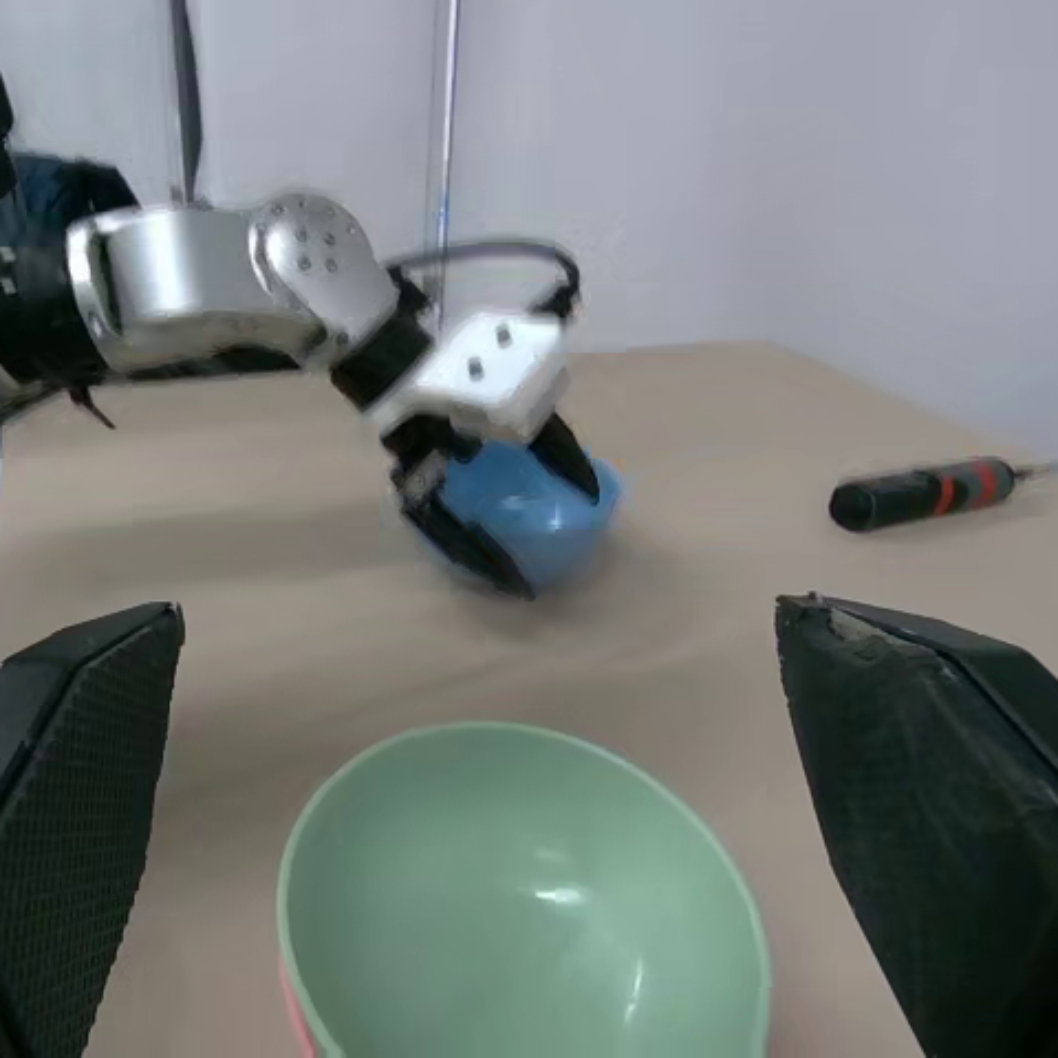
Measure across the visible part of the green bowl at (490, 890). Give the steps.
Real span ≈ 13.3 cm
Edges: (281, 890), (746, 890)
Span in pixels = 746 − 281 = 465 px
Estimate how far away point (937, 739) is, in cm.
7.1
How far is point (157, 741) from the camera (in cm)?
9.3
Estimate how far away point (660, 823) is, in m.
0.278
